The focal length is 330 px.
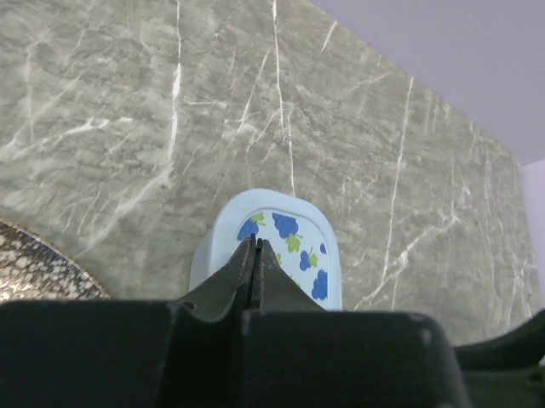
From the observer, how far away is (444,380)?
0.030 meters

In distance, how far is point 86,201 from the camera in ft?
0.656

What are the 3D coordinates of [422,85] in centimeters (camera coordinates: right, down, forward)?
(22.3, -17.8, 48.7)

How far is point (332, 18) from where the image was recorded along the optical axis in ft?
1.301

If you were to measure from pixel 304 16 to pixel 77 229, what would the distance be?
320 millimetres

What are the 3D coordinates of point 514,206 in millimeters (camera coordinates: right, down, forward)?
(425, 0, 576)

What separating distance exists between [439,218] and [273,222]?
30.8 centimetres

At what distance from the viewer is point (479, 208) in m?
0.494

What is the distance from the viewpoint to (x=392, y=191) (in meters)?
0.378

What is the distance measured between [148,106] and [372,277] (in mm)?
250

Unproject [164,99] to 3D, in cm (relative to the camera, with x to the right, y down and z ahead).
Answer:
(-7.9, -7.9, 24.6)

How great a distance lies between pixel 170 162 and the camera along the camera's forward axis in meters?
0.237

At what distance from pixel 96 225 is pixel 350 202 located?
22.8 cm

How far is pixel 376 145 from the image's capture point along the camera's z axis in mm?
383

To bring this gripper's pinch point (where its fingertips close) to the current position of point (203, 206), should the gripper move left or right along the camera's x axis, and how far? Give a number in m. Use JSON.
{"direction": "left", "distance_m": 0.043}

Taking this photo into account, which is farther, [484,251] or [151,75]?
[484,251]

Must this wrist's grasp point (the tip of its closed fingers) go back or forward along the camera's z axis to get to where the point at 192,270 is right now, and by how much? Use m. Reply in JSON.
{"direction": "forward", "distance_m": 0.066}

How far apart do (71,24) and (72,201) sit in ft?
0.403

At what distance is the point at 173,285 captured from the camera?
217 mm

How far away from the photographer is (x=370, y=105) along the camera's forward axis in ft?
1.299

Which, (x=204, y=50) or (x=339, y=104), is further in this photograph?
(x=339, y=104)

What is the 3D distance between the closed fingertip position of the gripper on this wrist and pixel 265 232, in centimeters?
4.7

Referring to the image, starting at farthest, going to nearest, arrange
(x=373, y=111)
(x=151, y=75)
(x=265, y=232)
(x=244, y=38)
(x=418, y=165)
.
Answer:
(x=418, y=165) → (x=373, y=111) → (x=244, y=38) → (x=151, y=75) → (x=265, y=232)

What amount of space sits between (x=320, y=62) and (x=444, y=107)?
0.846 ft

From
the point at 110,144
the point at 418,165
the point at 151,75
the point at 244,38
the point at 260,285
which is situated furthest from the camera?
the point at 418,165

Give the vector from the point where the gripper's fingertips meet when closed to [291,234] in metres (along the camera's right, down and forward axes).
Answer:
(0.018, 0.000, 0.058)

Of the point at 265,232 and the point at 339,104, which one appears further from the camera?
the point at 339,104
